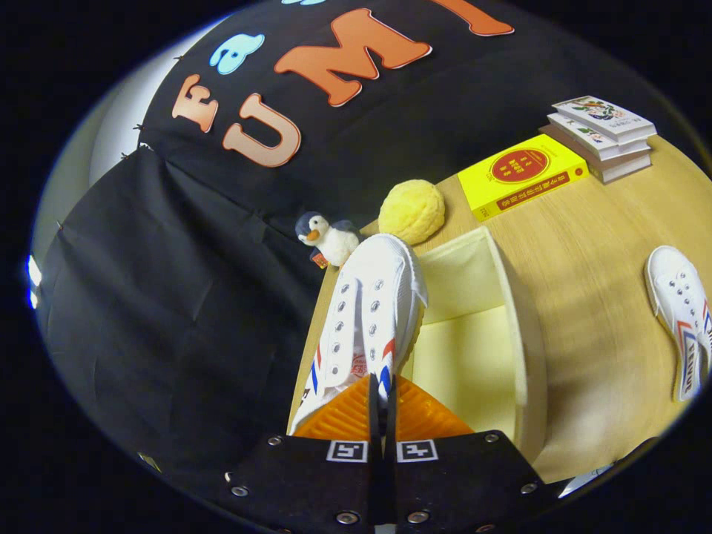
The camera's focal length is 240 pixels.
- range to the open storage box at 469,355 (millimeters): 292
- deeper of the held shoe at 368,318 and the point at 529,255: point at 529,255
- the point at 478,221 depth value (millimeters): 457
